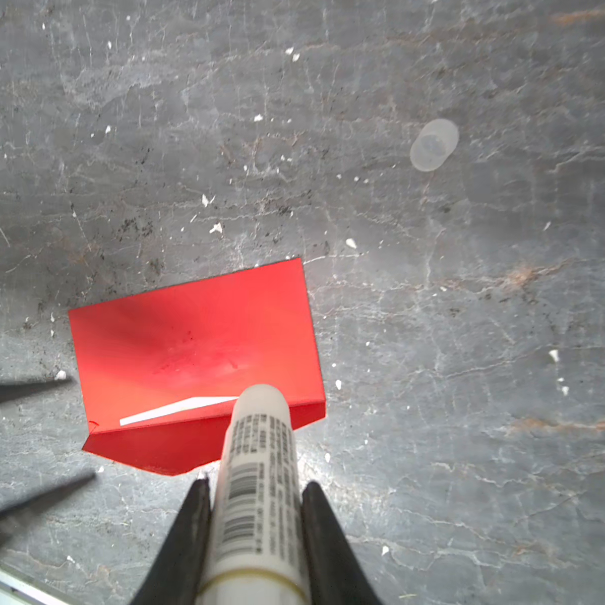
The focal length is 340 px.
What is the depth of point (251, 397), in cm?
13.4
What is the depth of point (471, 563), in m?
0.26
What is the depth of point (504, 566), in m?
0.25
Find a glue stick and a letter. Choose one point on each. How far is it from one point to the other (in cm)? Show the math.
Glue stick: pixel (256, 523), depth ≈ 7.6 cm
Letter: pixel (173, 409), depth ≈ 29.9 cm
Gap in the image plane ≈ 8.5 cm
Depth gap = 29.9 - 7.6 = 22.3 cm
Distance = √(gap in the image plane² + depth gap²) = √(8.5² + 22.3²) = 23.9 cm
